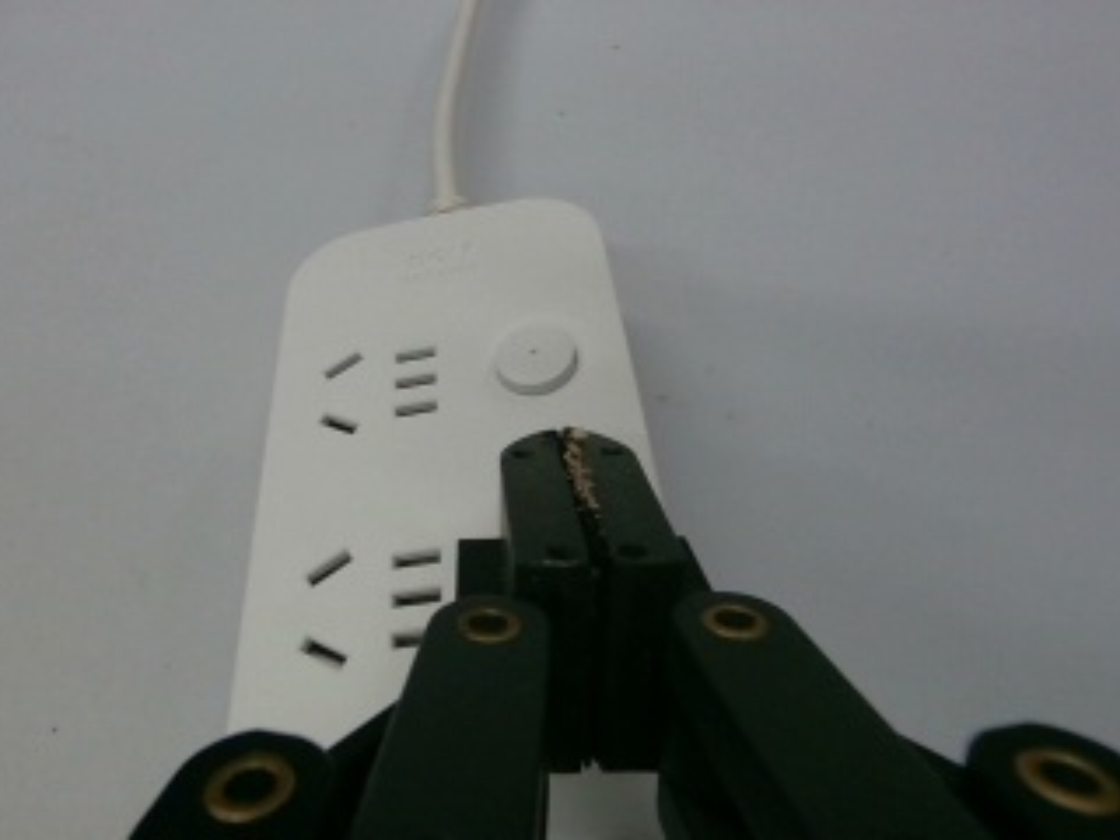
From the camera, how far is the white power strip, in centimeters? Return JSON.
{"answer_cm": 12.8}
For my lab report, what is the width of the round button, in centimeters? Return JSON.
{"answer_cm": 1.4}
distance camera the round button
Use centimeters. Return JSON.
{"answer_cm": 13.4}
